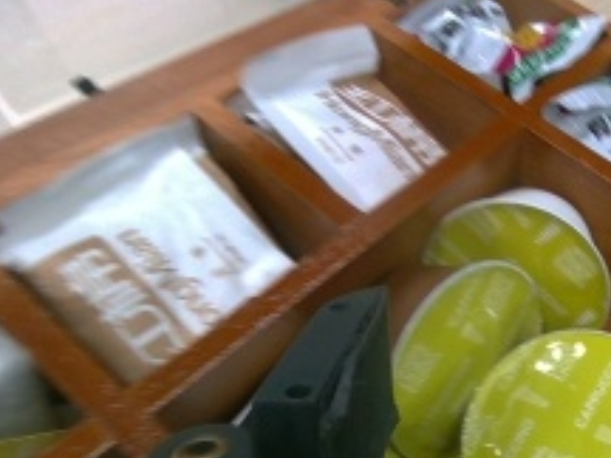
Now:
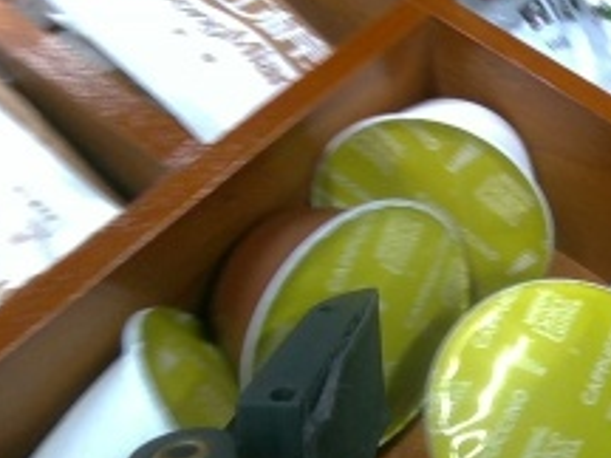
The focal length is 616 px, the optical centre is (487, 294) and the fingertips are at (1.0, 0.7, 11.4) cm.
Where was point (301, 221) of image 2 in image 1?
[425, 274]
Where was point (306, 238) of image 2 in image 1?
[438, 285]
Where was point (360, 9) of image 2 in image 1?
[467, 119]
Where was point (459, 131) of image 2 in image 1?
[543, 212]
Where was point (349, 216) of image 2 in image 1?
[469, 270]
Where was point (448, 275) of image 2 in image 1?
[528, 323]
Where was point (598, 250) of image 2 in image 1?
out of view
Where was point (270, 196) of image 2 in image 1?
[395, 256]
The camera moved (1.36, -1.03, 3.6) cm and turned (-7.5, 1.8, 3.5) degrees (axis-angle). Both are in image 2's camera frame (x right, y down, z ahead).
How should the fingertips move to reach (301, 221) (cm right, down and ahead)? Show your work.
Same point in image 1: (425, 274)
Lens distortion: small
Corrected for the turn = (425, 274) rotated by (7.5, -1.8, -3.5) degrees = (401, 197)
Disparity in x = 401 − 301 = 100 px
Pixels from centre = 401 − 487 = -86 px
Depth = (focal length × move right − pixels from centre × move ahead) ÷ disparity = (616 × 1.36 − (-86) × 3.6) ÷ 100 = (837.76 − (-309.6)) ÷ 100 = 1147.36 ÷ 100 = 11.5 cm
Right of the camera = (x − centre x) × depth ÷ focal length = (301 − 487) × 11.5 ÷ 616 = -3.5 cm
Down from the camera = (y − centre y) × depth ÷ focal length = (221 − 294) × 11.5 ÷ 616 = -1.4 cm
From the fingertips = (right, down, depth) − fingertips = (-3.5, -1.4, 11.5) − (1.0, 0.7, 11.4) = (-4.5, -2.1, 0.1) cm
Between the fingers? no
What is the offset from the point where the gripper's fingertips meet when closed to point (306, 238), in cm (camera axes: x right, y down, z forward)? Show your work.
Same point in image 1: (438, 285)
Lens distortion: small
Corrected for the turn = (438, 285) rotated by (7.5, -1.8, -3.5) degrees = (415, 207)
Disparity in x = 415 − 306 = 109 px
Pixels from centre = 415 − 487 = -72 px
Depth = (focal length × move right − pixels from centre × move ahead) ÷ disparity = (616 × 1.36 − (-72) × 3.6) ÷ 109 = (837.76 − (-259.2)) ÷ 109 = 1096.96 ÷ 109 = 10.1 cm
Right of the camera = (x − centre x) × depth ÷ focal length = (306 − 487) × 10.1 ÷ 616 = -3.0 cm
Down from the camera = (y − centre y) × depth ÷ focal length = (238 − 294) × 10.1 ÷ 616 = -0.9 cm
From the fingertips = (right, down, depth) − fingertips = (-3.0, -0.9, 10.1) − (1.0, 0.7, 11.4) = (-4.0, -1.6, -1.3) cm
Between the fingers? no
